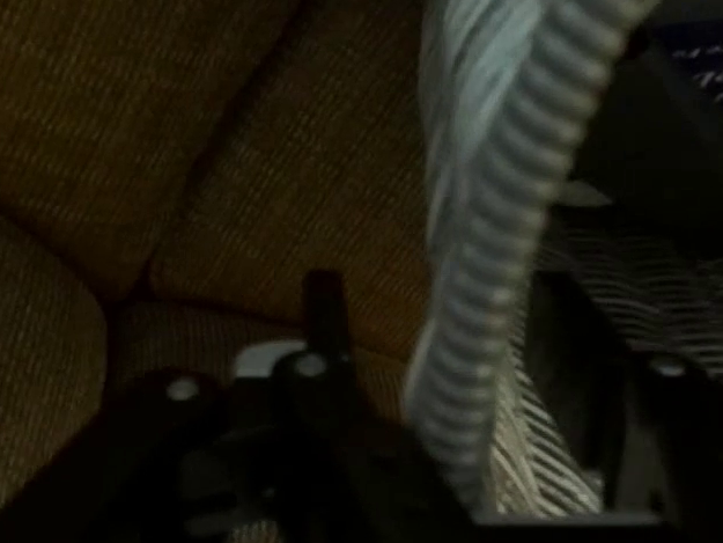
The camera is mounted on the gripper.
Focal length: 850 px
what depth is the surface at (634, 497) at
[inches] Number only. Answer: 4.6
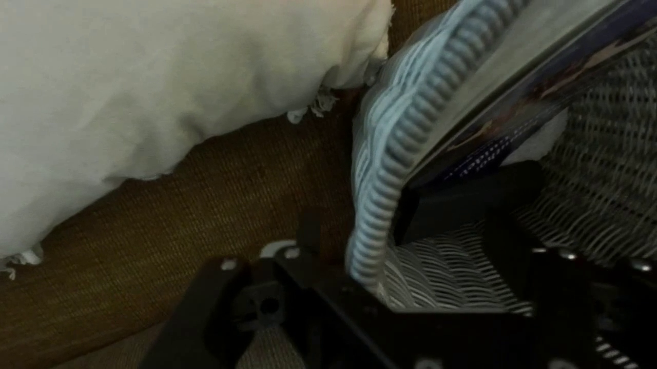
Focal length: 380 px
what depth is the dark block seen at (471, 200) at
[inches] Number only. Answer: 11.3
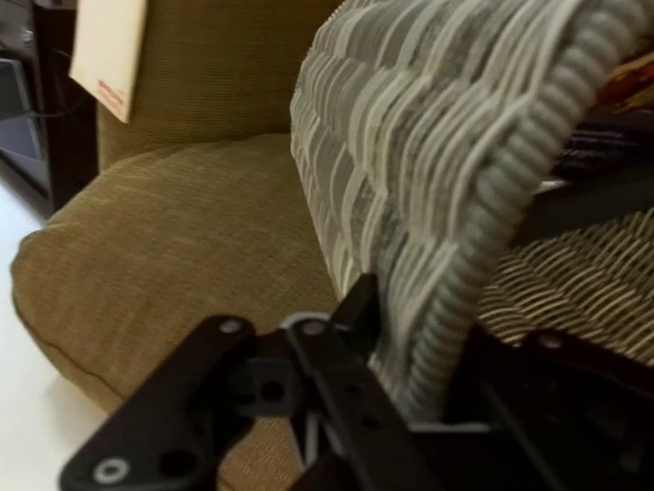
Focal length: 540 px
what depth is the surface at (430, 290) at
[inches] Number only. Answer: 4.6
